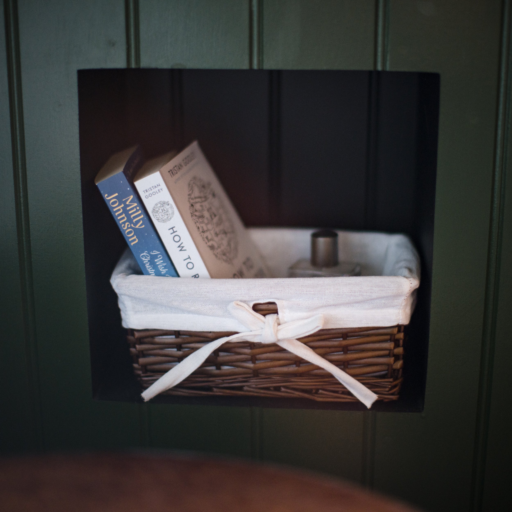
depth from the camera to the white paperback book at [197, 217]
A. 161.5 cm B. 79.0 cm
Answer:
B.
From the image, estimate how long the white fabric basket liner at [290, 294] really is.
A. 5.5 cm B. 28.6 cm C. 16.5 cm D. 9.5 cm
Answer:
B.
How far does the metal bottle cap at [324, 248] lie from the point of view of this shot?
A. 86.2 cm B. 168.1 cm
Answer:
A.
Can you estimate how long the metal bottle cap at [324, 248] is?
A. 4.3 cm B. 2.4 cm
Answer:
A.
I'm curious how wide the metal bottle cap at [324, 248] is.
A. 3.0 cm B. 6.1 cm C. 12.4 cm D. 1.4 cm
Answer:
A.
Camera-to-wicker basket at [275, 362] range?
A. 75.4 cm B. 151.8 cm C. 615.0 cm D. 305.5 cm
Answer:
A.
